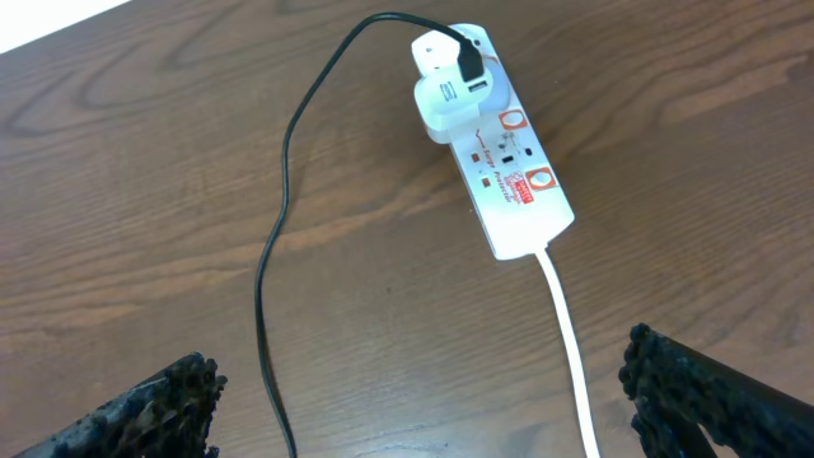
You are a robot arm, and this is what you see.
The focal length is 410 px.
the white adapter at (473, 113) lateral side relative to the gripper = right
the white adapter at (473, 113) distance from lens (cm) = 30.5
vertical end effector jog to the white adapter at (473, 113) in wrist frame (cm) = up by 2.1
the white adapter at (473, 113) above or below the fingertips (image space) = above
